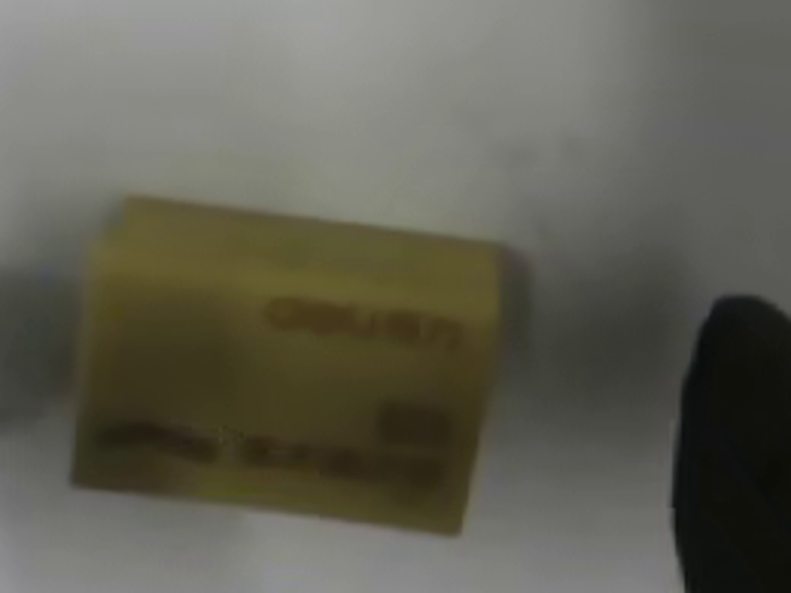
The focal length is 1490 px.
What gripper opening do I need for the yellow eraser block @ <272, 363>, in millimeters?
About 30 millimeters.
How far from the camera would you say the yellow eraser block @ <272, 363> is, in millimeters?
About 109 millimeters.
